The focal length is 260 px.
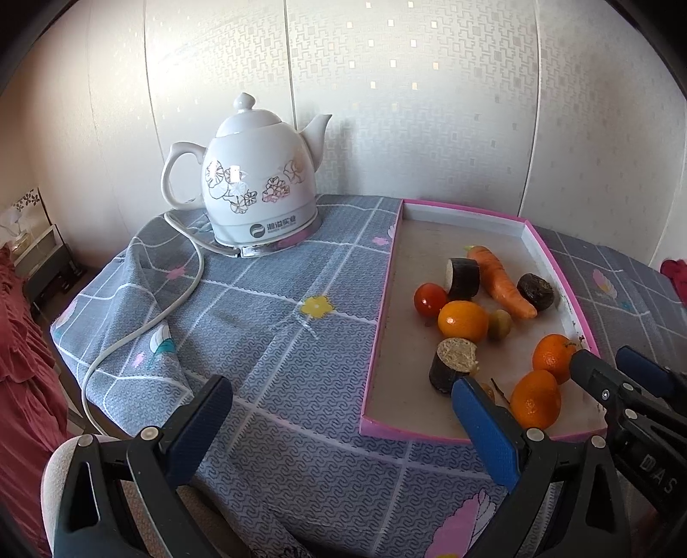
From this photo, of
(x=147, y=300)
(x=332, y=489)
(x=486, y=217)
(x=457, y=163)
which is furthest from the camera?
(x=457, y=163)

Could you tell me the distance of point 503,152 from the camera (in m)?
0.302

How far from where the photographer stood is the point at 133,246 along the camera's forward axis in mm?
276

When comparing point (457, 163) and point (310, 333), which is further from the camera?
point (457, 163)

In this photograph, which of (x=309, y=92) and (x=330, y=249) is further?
(x=309, y=92)

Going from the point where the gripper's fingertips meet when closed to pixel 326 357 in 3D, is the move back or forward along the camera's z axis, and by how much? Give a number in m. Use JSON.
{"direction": "forward", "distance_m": 0.061}

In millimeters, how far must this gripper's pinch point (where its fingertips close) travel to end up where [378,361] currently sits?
60

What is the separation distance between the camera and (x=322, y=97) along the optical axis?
331 millimetres

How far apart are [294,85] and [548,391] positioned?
0.500 metres

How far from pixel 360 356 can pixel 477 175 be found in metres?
0.346

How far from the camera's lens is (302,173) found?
0.279m

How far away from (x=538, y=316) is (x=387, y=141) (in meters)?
0.327

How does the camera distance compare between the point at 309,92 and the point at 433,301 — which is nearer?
the point at 433,301

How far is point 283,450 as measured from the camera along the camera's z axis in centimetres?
14.0

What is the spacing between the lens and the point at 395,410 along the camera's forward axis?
156 millimetres

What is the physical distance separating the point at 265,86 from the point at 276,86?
23 millimetres

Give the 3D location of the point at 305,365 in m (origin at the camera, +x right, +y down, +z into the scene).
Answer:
(-0.026, 0.049, 0.187)

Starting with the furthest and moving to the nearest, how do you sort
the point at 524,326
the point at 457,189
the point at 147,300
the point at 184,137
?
the point at 184,137
the point at 457,189
the point at 147,300
the point at 524,326

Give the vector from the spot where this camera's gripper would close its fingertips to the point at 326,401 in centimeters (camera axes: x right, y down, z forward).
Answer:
(-1.0, 3.3, 3.5)

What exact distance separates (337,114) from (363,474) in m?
0.452

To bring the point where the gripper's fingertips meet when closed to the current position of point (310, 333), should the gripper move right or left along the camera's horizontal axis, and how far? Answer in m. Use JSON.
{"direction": "left", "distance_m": 0.024}

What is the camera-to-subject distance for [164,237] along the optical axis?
354 mm

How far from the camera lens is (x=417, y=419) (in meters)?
0.150

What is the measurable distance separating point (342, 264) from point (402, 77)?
30.1 centimetres

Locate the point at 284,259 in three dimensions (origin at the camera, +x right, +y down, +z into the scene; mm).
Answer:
(-64, -44, 290)

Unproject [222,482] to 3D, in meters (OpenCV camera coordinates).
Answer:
(-0.066, 0.103, 0.110)

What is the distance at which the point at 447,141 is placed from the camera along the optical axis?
0.325 metres
